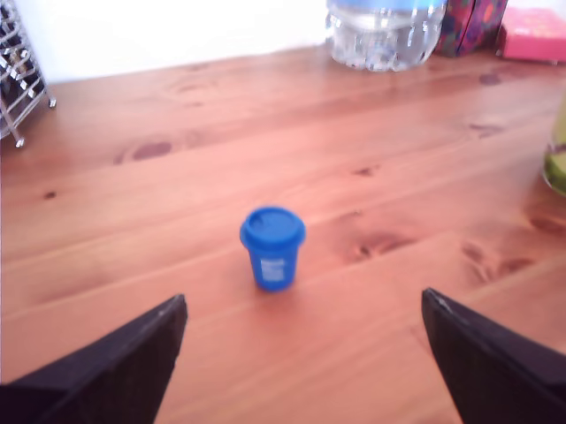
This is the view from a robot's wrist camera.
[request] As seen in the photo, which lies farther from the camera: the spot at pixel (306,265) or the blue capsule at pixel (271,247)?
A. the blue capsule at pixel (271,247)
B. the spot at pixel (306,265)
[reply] B
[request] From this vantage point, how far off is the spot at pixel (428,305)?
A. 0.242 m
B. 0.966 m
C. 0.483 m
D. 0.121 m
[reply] D
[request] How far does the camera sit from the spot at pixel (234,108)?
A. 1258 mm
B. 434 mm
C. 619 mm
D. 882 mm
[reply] B
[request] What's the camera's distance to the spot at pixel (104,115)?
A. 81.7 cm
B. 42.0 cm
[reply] B
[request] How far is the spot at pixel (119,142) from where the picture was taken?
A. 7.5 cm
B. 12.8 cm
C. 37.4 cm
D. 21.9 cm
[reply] C
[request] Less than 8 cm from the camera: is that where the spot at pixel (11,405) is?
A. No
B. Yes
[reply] B
